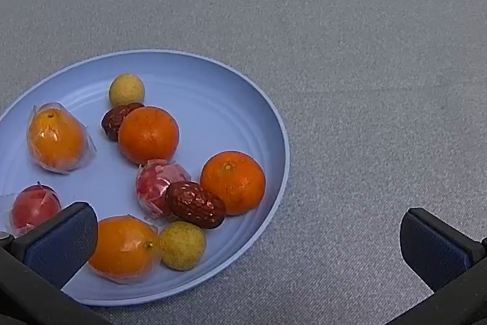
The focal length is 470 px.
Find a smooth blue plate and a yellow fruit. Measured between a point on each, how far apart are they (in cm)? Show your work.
Smooth blue plate: pixel (220, 110), depth ≈ 32.6 cm
Yellow fruit: pixel (182, 240), depth ≈ 23.0 cm
Gap across the image ≈ 6.6 cm
Depth gap = 32.6 - 23.0 = 9.6 cm
Distance = √(gap across the image² + depth gap²) = √(6.6² + 9.6²) = 11.6 cm
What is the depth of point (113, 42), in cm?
40.4
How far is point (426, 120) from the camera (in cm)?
32.8
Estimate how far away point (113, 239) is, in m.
0.218
